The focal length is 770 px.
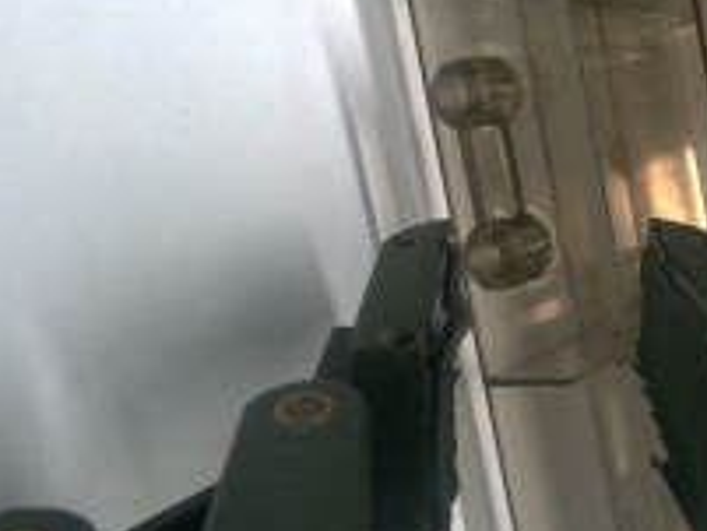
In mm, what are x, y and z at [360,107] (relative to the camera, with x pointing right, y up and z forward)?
(1, 26, 125)

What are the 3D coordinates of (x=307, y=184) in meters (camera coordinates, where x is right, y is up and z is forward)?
(-0.006, 0.012, 0.118)

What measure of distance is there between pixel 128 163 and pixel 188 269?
0.015 m

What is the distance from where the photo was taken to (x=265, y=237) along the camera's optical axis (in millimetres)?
112

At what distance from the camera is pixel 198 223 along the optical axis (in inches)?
4.16

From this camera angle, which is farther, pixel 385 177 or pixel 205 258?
pixel 385 177

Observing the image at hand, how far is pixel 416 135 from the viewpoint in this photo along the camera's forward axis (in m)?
0.127

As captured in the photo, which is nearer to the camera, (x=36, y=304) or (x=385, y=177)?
(x=36, y=304)

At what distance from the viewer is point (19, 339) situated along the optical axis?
91 millimetres

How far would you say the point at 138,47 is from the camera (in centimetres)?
10.2

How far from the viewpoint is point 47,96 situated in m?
0.094

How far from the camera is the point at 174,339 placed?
102 mm

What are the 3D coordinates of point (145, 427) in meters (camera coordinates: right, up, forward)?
(-0.025, -0.020, 0.099)

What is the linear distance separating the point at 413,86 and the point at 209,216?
4.6 centimetres

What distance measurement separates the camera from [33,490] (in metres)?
0.091

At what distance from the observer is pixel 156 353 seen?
10.1 centimetres

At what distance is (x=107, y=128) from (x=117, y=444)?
3.8 cm

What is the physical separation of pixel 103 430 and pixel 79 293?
1.6 cm

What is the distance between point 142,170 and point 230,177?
0.012m
